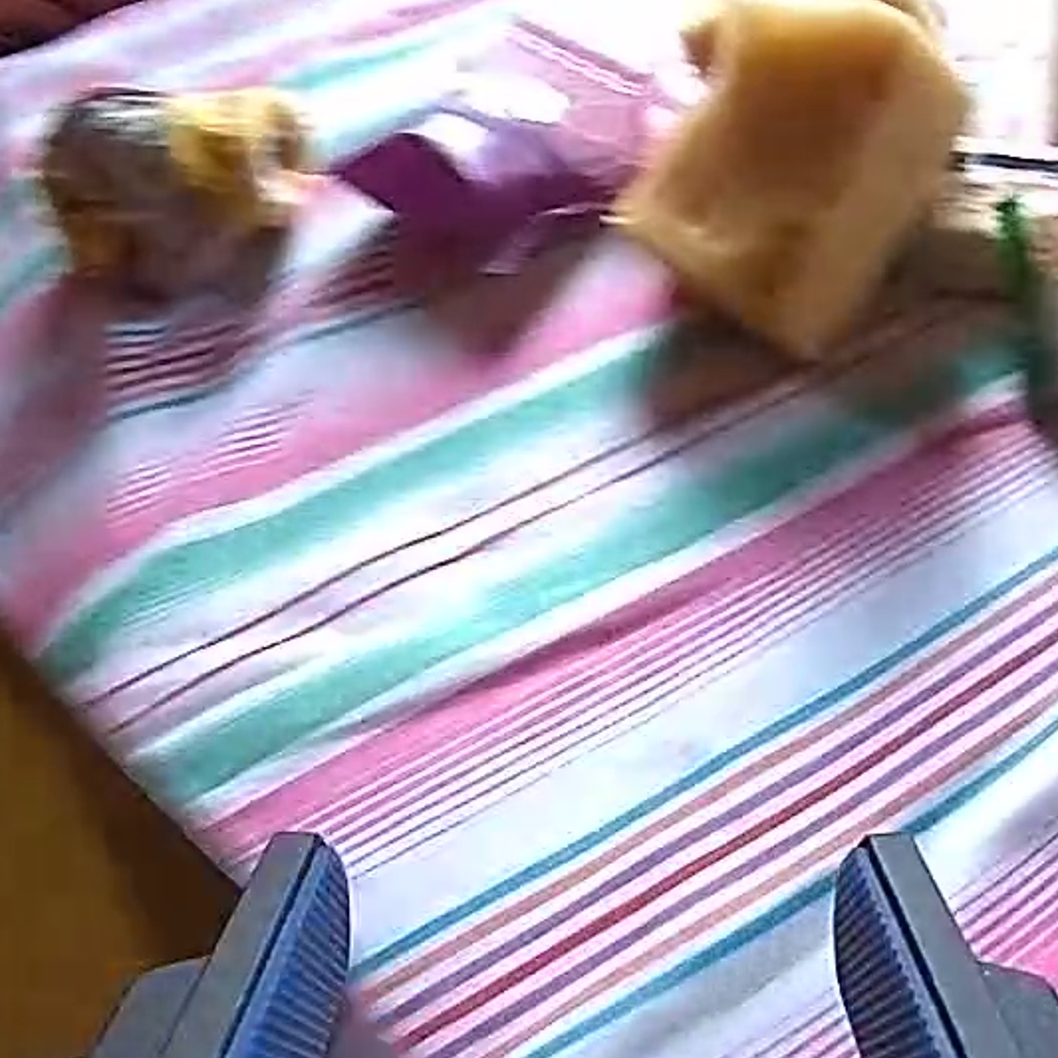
Of the two upright gridlines in a rule-of-thirds overlay, which one, right or left, is more distant from the sponge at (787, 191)? left
Would the sponge sit on the left once the photo is rotated through 180 degrees? yes
